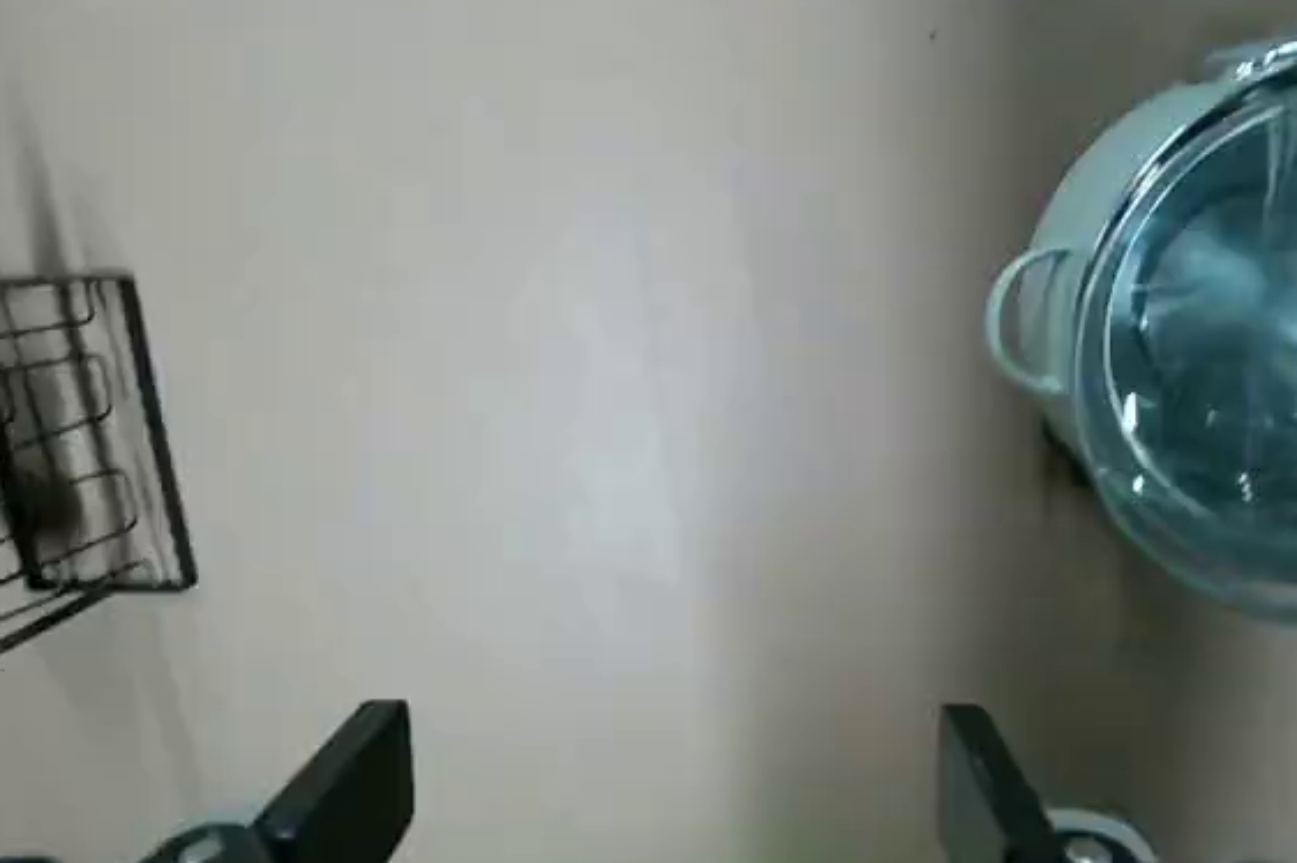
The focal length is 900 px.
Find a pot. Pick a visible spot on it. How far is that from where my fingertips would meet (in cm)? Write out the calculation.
Where the fingertips would meet: pixel (681, 716), depth ≈ 15.6 cm
Pot: pixel (1270, 425), depth ≈ 47.2 cm
Ahead = object depth − fingertip depth = 47.2 − 15.6 = 31.6 cm
Right of the fingertips ≈ 29.6 cm
Down from the fingertips ≈ -5.1 cm
Distance = √(ahead² + right² + down²) = √(31.6² + 29.6² + (-5.1)²) = 43.6 cm
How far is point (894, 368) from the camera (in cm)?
55.0
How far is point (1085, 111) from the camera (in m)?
0.50
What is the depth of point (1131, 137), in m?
0.42
